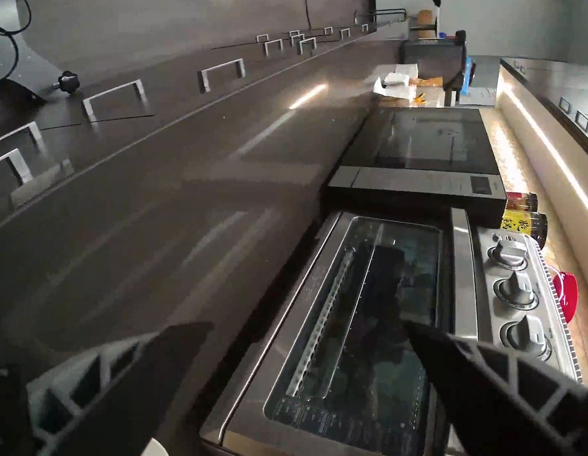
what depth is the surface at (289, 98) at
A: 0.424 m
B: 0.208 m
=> A
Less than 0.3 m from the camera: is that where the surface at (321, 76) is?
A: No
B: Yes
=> A
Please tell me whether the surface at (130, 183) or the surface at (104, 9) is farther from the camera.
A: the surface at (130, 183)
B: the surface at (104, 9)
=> B
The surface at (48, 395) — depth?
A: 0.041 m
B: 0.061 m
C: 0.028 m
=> B
